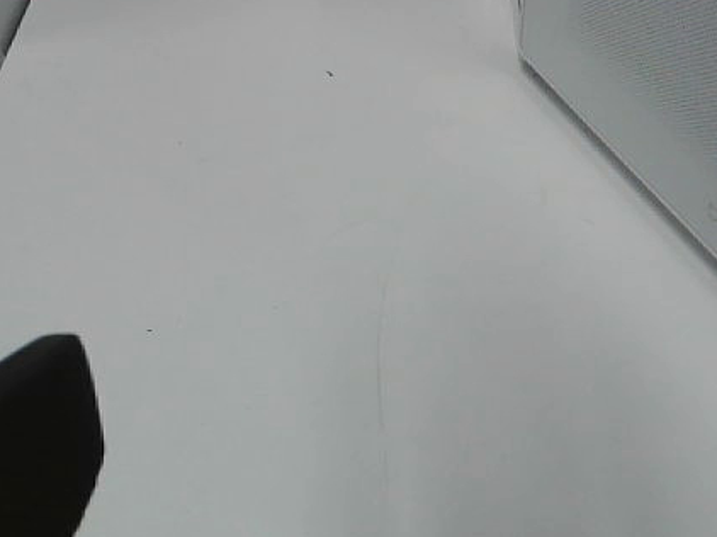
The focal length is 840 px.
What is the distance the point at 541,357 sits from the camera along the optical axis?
395 mm

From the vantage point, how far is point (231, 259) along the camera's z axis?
0.451 meters

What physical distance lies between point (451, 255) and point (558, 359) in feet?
0.264

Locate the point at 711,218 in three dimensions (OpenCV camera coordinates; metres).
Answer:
(0.174, -0.025, 0.402)

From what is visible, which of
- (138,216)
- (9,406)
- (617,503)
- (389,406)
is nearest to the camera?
(9,406)

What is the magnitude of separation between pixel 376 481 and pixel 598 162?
0.224 meters

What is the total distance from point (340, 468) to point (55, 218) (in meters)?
0.224

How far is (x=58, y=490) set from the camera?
0.114 m

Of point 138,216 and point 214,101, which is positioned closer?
point 138,216

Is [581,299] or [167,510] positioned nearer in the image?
[167,510]

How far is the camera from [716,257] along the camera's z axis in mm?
413

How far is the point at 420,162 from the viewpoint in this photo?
0.482m

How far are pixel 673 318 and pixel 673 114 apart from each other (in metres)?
0.100

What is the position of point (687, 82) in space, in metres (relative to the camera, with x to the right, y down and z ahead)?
(0.153, -0.086, 0.377)

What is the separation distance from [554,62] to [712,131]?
0.137 meters

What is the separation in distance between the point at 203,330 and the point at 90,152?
0.156 meters

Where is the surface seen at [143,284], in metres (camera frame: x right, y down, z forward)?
(-0.110, 0.008, 0.445)

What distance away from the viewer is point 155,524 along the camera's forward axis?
0.365 metres

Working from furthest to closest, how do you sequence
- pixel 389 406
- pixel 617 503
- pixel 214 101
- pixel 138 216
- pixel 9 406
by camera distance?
pixel 214 101 → pixel 138 216 → pixel 389 406 → pixel 617 503 → pixel 9 406

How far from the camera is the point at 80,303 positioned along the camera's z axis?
442 millimetres

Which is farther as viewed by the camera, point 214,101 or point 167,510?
point 214,101

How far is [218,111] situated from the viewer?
1.719ft

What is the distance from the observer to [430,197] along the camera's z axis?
0.463 meters
